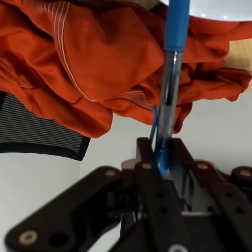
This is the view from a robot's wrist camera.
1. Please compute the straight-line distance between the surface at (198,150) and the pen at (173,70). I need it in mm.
1241 mm
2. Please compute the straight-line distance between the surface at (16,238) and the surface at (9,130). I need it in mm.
847 mm
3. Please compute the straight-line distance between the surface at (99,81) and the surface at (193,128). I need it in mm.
1128 mm
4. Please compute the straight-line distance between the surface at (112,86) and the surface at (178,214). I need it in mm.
206 mm
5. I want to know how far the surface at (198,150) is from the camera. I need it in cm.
133.0 cm
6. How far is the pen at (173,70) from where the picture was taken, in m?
0.147 m
